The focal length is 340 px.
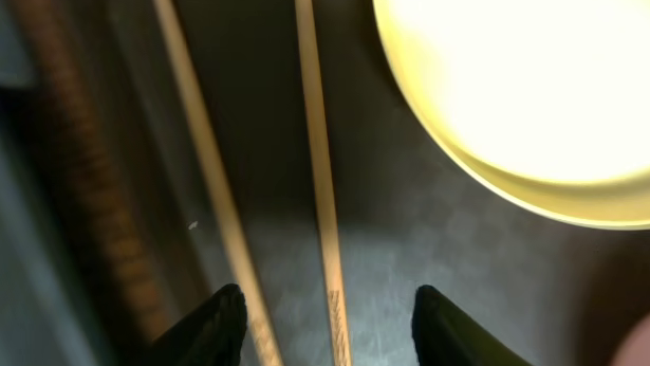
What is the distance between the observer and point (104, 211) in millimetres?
137

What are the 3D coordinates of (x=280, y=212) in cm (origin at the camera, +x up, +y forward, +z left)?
(-1.2, 14.1, 1.8)

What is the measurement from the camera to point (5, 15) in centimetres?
13.4

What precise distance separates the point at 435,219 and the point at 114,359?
138 millimetres

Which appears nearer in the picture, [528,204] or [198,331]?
[198,331]

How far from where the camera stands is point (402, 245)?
14.3 centimetres

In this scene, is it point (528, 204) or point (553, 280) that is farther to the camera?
point (553, 280)

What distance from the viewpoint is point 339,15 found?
0.450 feet

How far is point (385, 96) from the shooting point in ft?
0.457

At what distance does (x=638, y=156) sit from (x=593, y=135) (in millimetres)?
21

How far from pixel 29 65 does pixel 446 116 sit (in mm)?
166

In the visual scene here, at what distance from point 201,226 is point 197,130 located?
0.128 ft

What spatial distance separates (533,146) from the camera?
138 millimetres

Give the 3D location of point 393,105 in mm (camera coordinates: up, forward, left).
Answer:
(31, 139, -28)

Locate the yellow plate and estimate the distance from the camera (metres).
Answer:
(533, 88), 0.137 metres

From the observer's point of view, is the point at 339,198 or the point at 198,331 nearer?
the point at 198,331

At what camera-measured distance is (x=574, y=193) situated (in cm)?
13.6

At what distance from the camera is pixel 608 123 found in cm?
13.8
